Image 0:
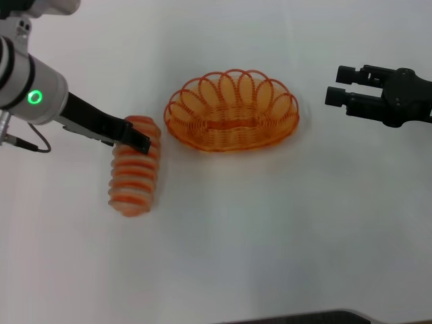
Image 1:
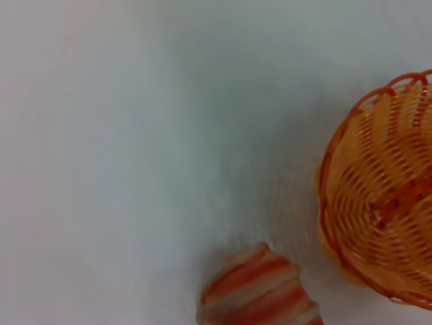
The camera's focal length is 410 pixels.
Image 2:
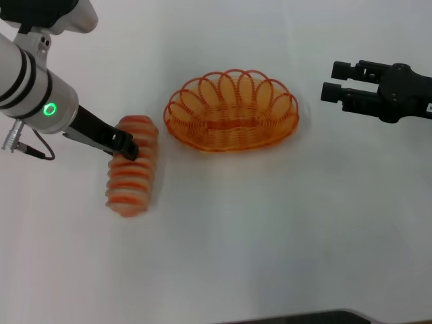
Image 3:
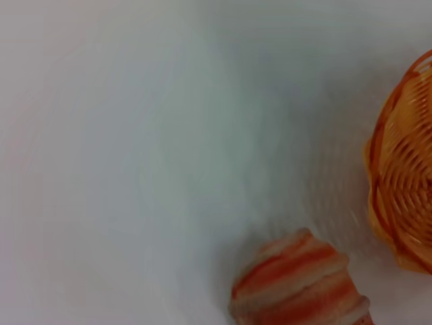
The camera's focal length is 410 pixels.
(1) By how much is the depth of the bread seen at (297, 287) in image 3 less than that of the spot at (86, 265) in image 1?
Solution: 39 mm.
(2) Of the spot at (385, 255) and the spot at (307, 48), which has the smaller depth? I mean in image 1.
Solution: The spot at (385, 255).
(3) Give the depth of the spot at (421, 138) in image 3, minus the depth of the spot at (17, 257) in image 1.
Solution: 36 mm.
